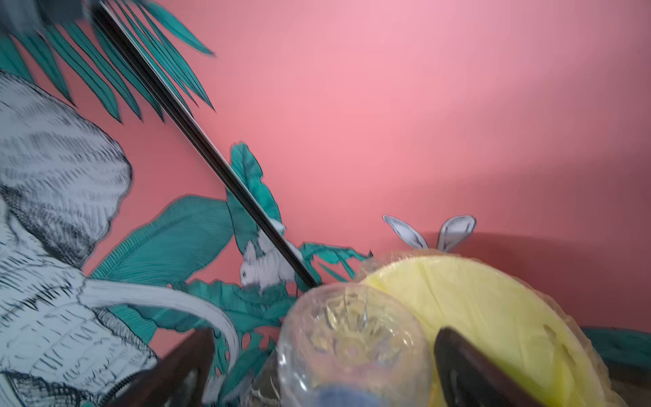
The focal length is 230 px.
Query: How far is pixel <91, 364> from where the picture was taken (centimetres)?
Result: It's roughly 50.3 cm from the lens.
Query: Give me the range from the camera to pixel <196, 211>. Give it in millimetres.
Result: That's 663 mm.
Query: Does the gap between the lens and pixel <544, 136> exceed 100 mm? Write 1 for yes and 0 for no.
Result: 1
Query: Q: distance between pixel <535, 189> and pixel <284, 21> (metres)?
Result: Close to 0.396 m.
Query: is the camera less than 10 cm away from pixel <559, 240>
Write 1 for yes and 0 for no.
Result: 0
